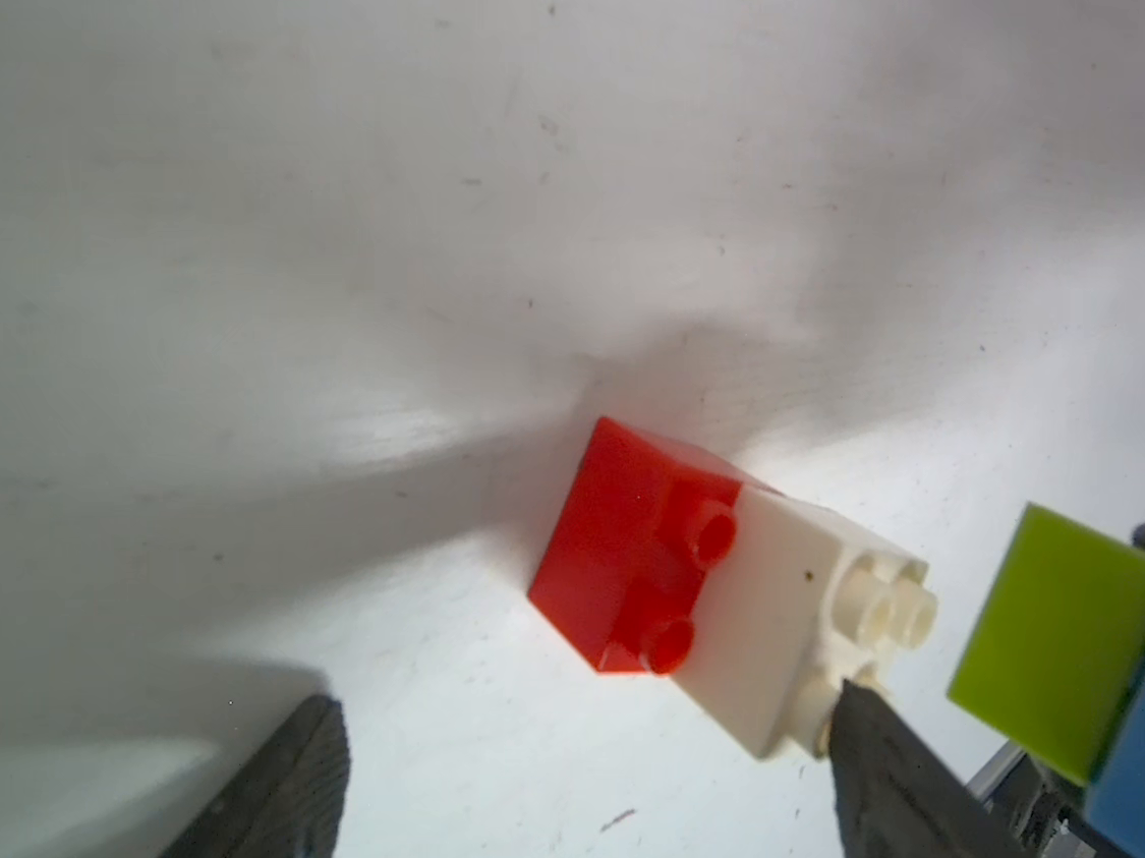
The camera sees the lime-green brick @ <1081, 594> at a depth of 10 cm.
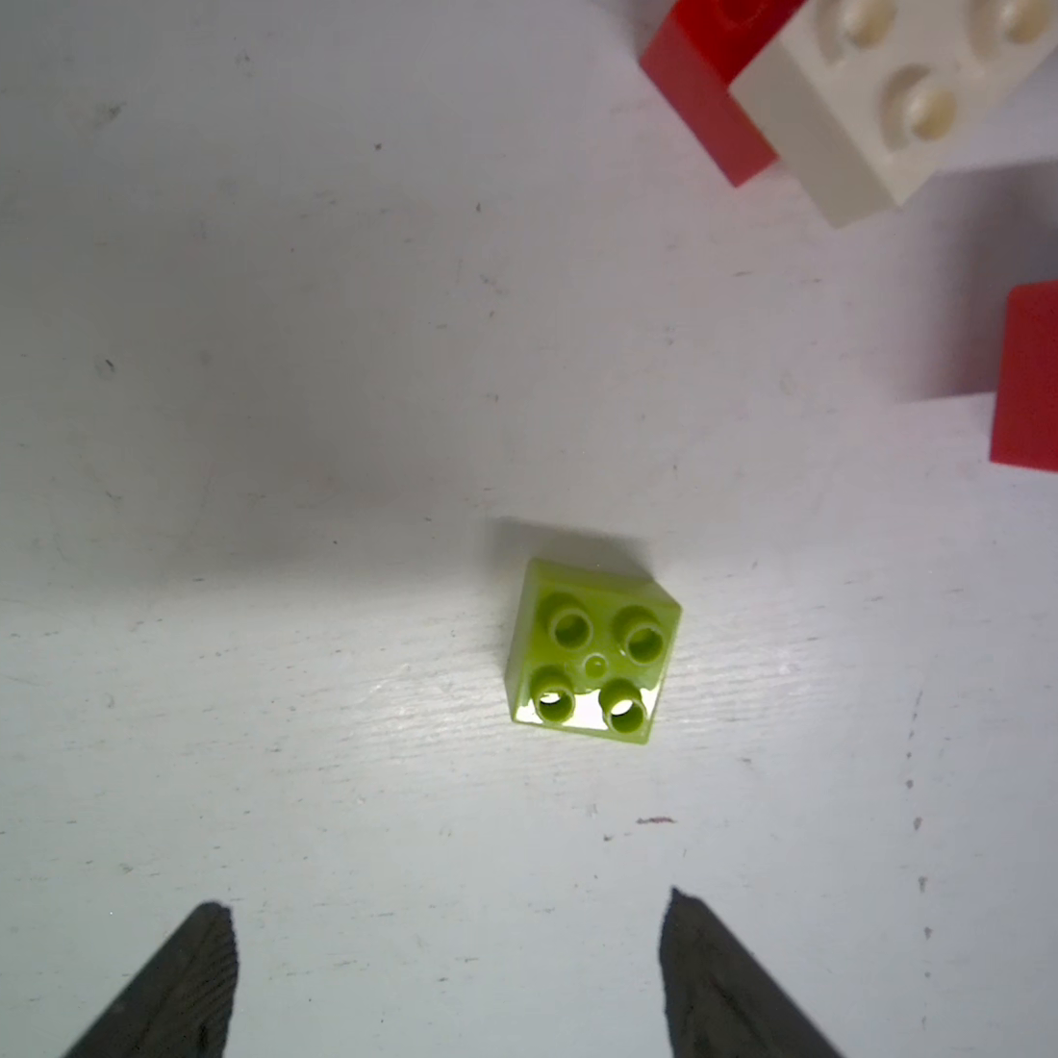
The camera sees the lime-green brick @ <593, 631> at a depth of 14 cm.
